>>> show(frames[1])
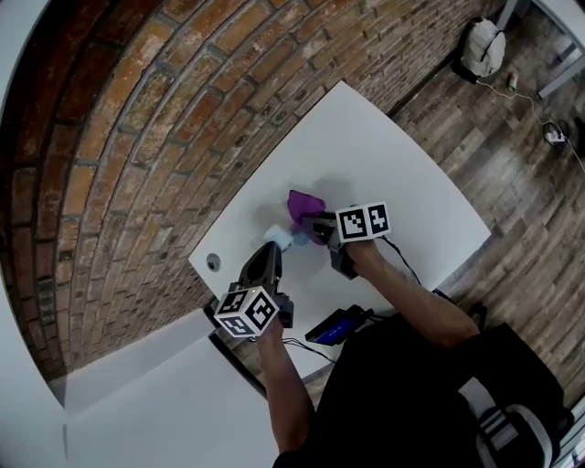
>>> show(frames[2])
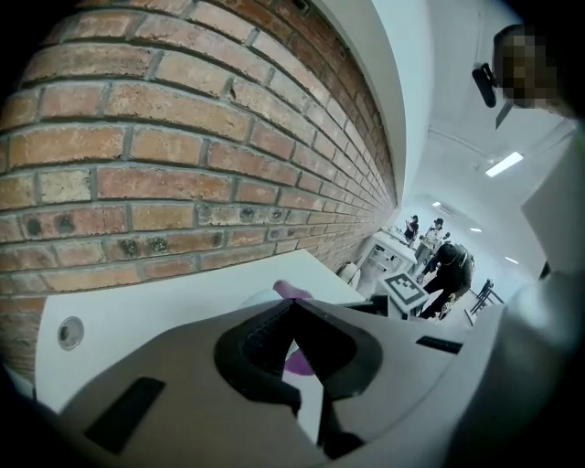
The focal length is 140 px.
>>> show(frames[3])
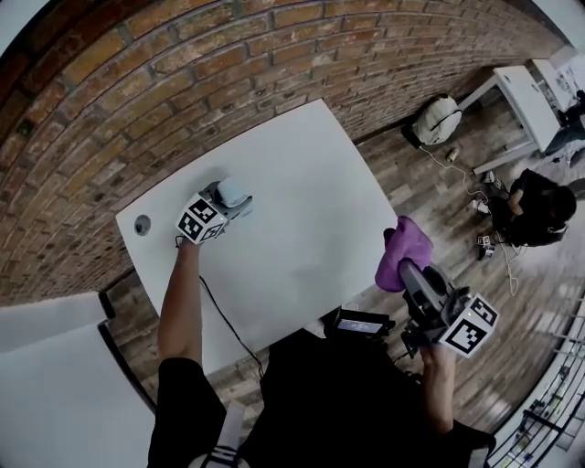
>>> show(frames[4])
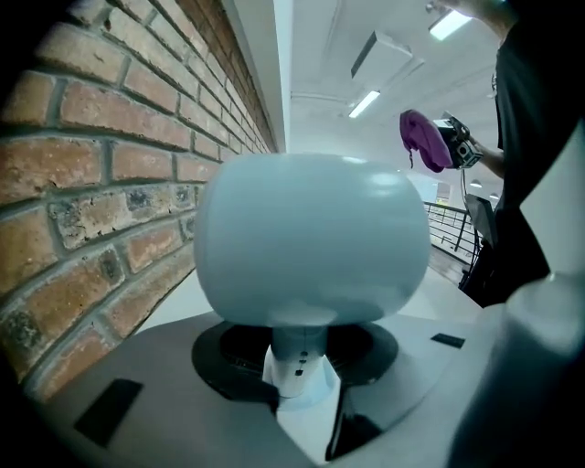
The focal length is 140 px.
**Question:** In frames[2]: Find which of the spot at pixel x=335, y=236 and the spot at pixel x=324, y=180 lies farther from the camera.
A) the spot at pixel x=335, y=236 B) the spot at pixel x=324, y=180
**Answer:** A

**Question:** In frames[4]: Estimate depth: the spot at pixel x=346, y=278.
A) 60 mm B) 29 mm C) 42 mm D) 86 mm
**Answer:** C

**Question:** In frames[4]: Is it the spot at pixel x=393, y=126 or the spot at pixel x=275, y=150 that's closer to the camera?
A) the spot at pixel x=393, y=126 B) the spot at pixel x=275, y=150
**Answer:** B

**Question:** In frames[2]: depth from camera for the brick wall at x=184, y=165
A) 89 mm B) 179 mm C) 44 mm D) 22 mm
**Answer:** B

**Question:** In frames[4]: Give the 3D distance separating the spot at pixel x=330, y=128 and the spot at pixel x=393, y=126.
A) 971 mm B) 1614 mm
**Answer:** B

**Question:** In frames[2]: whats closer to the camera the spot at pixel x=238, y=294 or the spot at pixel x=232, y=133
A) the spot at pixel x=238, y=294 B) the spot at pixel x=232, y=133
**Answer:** B

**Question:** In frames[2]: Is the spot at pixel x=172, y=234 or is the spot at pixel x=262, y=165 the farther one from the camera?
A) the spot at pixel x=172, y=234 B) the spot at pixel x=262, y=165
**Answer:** B

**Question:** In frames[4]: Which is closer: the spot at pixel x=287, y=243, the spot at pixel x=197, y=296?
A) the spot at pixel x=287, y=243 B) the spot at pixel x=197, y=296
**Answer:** A

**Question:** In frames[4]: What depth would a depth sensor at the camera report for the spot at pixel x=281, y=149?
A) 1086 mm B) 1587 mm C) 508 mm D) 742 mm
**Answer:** B

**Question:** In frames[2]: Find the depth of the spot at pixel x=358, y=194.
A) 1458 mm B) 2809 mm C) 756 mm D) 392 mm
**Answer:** C

